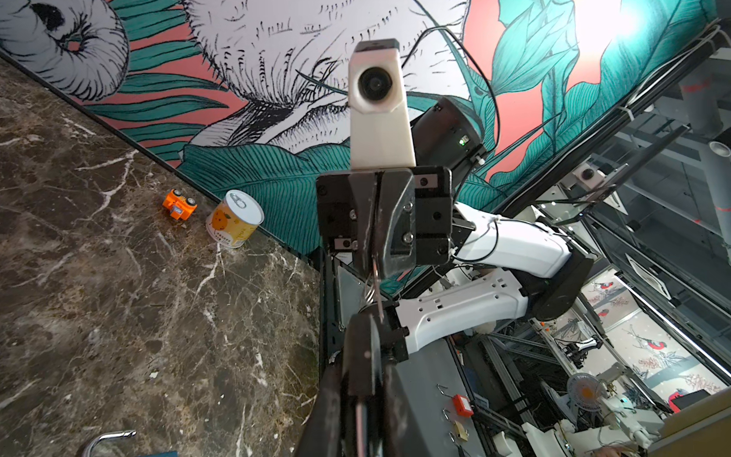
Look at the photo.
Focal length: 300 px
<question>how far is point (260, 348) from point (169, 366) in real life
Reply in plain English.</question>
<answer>As the crow flies, point (169, 366) to point (260, 348) is 12.5 cm.</answer>
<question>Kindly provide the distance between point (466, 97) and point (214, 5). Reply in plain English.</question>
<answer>The segment joining point (466, 97) and point (214, 5) has a length of 49.1 cm.</answer>
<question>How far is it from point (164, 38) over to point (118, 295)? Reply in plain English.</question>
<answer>A straight line from point (164, 38) to point (118, 295) would be 41.2 cm long.</answer>
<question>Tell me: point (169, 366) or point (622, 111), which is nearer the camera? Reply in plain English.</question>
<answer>Between point (169, 366) and point (622, 111), the one closer to the camera is point (169, 366).</answer>
